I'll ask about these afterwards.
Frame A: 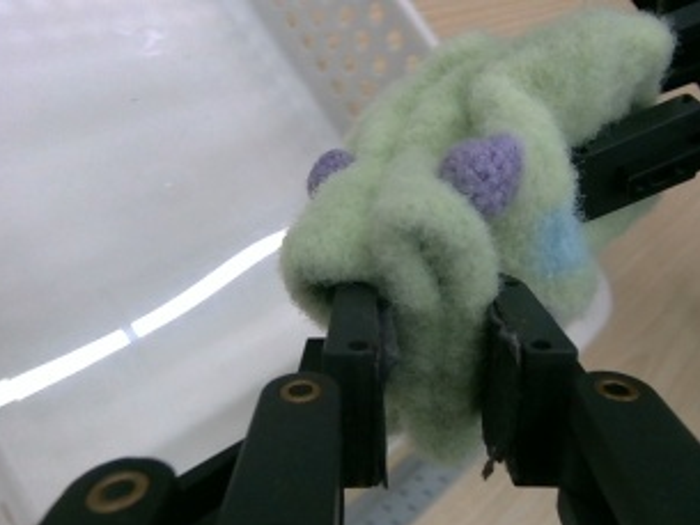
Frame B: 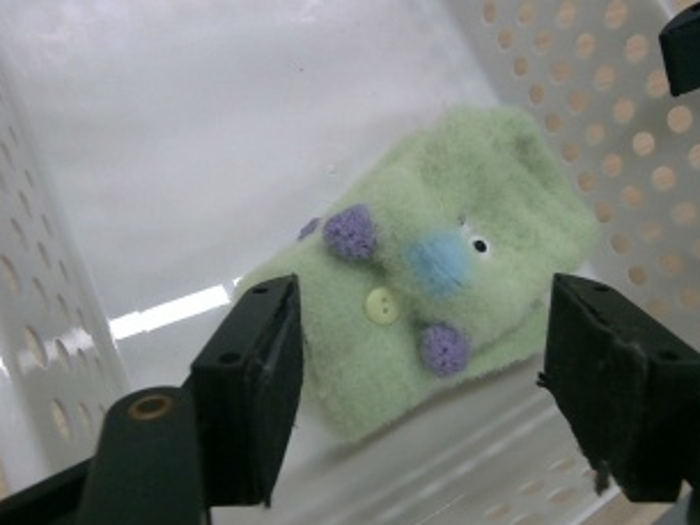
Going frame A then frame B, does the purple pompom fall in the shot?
yes
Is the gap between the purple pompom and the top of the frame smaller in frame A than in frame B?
yes
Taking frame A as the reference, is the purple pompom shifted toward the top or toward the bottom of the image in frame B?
toward the bottom
